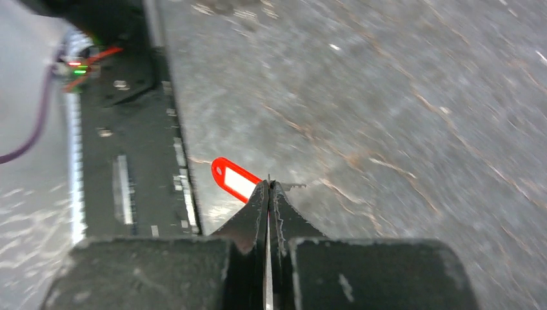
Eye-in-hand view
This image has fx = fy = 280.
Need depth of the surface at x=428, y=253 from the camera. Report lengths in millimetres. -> Depth: 32 mm.
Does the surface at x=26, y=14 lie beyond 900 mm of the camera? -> no
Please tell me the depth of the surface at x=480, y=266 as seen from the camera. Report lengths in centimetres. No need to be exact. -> Depth: 18 cm.
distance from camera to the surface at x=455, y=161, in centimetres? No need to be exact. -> I'd say 20 cm.
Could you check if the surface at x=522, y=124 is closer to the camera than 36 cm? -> yes
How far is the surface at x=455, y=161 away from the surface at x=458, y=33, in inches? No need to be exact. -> The distance is about 4 in.
